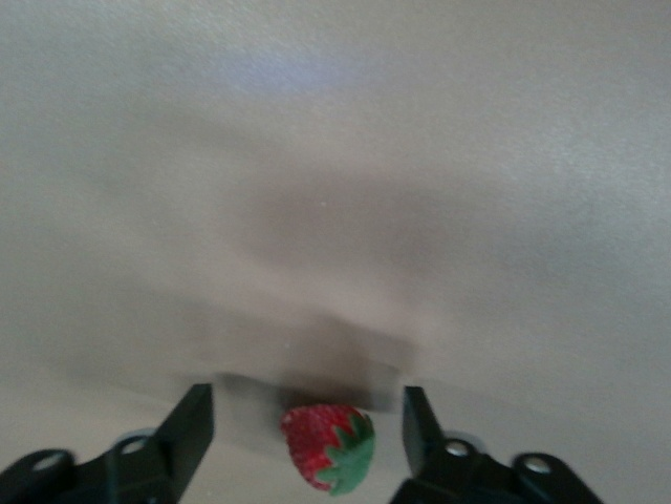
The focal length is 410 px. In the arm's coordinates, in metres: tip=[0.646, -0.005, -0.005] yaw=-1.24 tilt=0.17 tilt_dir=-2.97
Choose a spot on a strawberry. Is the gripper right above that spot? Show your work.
Strawberry: at (329, 436)
Going straight down, the gripper lands at: (311, 401)
Gap right in the image ≈ 0.009 m
Gap up in the image ≈ 0.003 m
Image right, in the arm's axes = (cos(yaw), sin(yaw)) = (cos(-1.24), sin(-1.24)) = (0.325, -0.946)
Image up, in the arm's axes = (-sin(yaw), cos(yaw)) = (0.946, 0.325)
Move = gap right * image right + gap up * image up = 0.009 * (0.325, -0.946) + 0.003 * (0.946, 0.325) = (0.006, -0.008) m
Target = tip + move = (0.646, -0.005) + (0.006, -0.008) = (0.652, -0.013) m
Distance to move = sqrt(0.006^2 + (-0.008)^2) = 0.010 m
Lined up (within 0.02 m)? 0.010 < 0.02, so yes
